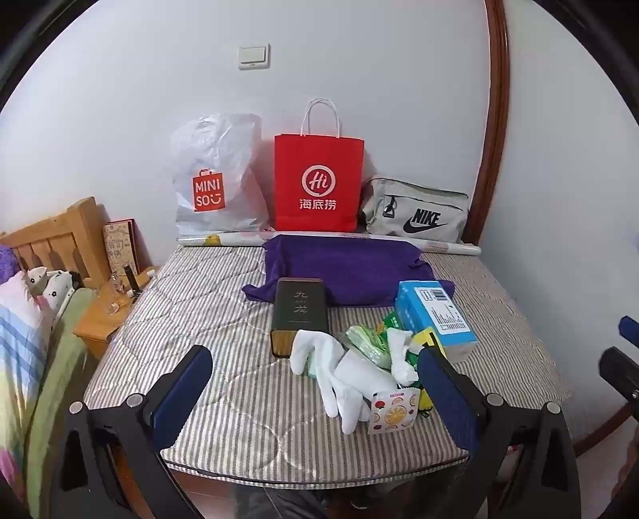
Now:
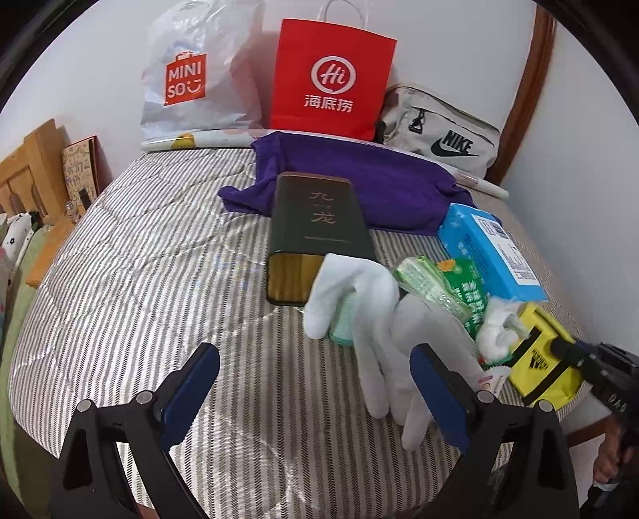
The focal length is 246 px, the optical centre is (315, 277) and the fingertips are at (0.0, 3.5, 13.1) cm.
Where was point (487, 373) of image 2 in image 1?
[398, 391]
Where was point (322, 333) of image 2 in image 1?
[300, 371]
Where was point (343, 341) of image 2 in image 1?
[314, 376]
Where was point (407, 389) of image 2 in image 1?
[344, 399]
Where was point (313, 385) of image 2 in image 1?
[296, 398]
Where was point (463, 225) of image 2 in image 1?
[406, 297]
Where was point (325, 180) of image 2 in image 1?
[305, 282]
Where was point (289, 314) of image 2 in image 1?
[285, 362]
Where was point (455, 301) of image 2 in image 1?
[378, 350]
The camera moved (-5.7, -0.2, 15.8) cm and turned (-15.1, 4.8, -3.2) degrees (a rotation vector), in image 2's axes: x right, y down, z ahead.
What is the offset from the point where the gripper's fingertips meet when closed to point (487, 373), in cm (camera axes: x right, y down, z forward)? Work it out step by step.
Match in image 1: (398, 391)
Lens distortion: too large to triangulate
Depth ≈ 13.8 cm
Right of the camera ≈ 12.6 cm
Down from the camera ≈ 7.0 cm
Offset = (right, down, depth) − fingertips = (12.6, 7.0, 13.8) − (0.0, 3.5, 13.1) = (12.6, 3.5, 0.7) cm
Between the fingers? no
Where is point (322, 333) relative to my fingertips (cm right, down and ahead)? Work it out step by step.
Match in image 1: (300, 371)
Lens distortion: small
Without the rotation = (300, 371) rotated by (15.1, -4.8, 3.2) degrees = (277, 301)
Shift in x = 277 − 322 = -45 px
Pixels from centre = 277 − 315 = -38 px
Depth = (focal length × move right − pixels from centre × move ahead) ÷ shift = (246 × (-5.7) − (-38) × 15.8) ÷ (-45) = (-1402.2 − (-600.4)) ÷ (-45) = -801.8 ÷ (-45) = 17.8 cm
Right of the camera = (x − centre x) × depth ÷ focal length = (322 − 315) × 17.8 ÷ 246 = 0.5 cm
Down from the camera = (y − centre y) × depth ÷ focal length = (333 − 277) × 17.8 ÷ 246 = 4.1 cm
Offset = (right, down, depth) − fingertips = (0.5, 4.1, 17.8) − (0.0, 3.5, 13.1) = (0.5, 0.6, 4.7) cm
Between the fingers? no
